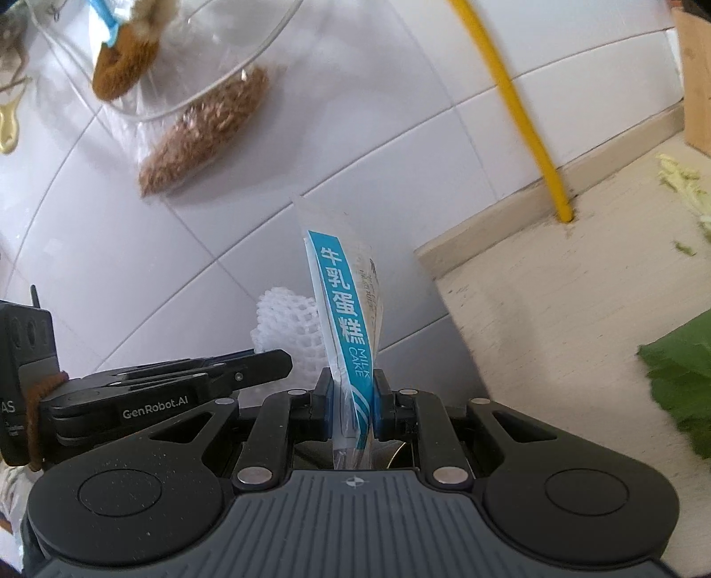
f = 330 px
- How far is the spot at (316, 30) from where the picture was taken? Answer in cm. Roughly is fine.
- 24 centimetres or so.
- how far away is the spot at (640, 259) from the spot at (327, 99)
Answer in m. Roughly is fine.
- I'd say 0.35 metres.
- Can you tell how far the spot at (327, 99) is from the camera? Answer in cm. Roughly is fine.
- Close to 28 centimetres.
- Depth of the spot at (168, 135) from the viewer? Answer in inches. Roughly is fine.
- Around 10 inches.
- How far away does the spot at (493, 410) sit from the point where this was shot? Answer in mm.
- Somewhere near 82 millimetres.
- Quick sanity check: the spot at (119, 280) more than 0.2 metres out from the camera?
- yes
